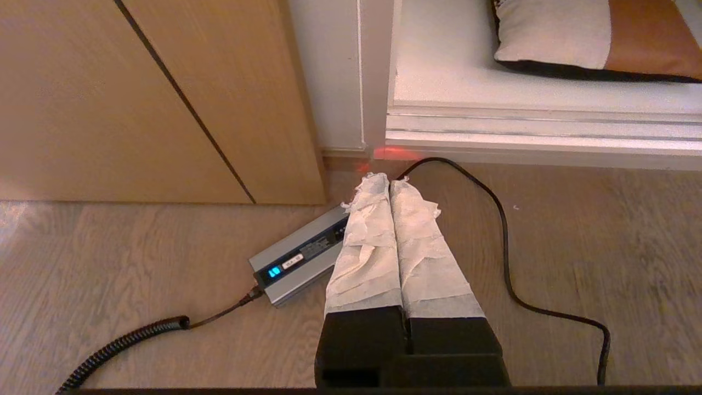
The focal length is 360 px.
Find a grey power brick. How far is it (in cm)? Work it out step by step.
Position in the image: (298, 264)
Edges: (292, 233), (318, 275)
Apparent size = √((318 - 292)² + (275 - 233)²) = 49 px
Actual size ≈ 10.0 cm
Distance = focal length × actual size / apparent size = 360 × 10.0 / 49 = 73.5 cm
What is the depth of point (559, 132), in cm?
77.6
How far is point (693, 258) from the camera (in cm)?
71.9
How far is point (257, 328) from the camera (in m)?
0.697
